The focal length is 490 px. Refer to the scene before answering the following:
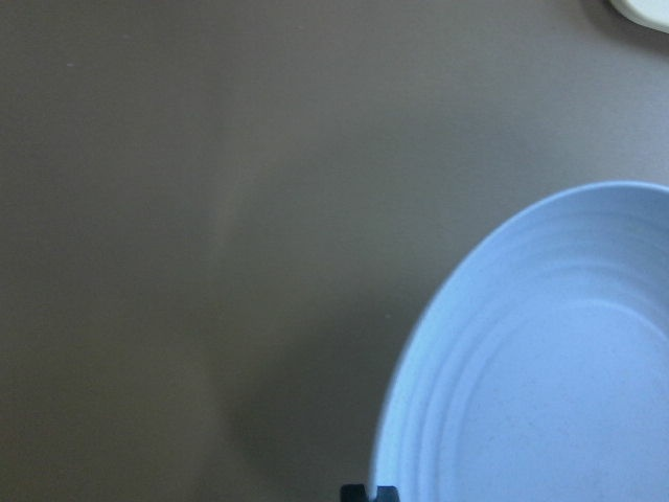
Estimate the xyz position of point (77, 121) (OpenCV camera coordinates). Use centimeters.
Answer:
(-10.8, -5.6, 20.4)

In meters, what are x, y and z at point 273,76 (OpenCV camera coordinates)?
(-0.028, -0.081, 0.223)

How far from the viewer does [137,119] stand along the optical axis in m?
0.21

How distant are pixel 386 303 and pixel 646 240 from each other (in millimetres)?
114

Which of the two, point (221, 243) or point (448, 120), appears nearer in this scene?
point (221, 243)

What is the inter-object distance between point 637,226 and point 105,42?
0.23 meters

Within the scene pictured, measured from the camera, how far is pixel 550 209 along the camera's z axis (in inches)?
7.21

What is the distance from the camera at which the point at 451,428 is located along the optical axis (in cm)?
18.1

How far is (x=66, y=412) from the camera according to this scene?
205 millimetres

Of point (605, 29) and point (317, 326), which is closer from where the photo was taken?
point (317, 326)

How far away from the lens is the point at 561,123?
259mm

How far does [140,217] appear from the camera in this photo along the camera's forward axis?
0.21 metres

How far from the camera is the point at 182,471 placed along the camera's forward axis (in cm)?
21.6

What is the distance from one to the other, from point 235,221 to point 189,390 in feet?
0.26

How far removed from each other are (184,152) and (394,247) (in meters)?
0.11

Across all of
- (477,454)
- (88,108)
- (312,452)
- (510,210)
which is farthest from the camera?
(510,210)

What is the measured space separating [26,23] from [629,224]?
259 millimetres

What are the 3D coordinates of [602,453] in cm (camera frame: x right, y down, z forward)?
(11.0, 8.2, 19.9)

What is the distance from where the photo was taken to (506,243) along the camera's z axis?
0.598ft

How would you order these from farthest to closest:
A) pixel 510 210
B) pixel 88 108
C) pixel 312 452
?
pixel 510 210 → pixel 312 452 → pixel 88 108

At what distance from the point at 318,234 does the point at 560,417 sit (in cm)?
12.8

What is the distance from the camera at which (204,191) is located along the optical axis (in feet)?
0.71

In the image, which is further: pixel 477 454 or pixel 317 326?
pixel 317 326
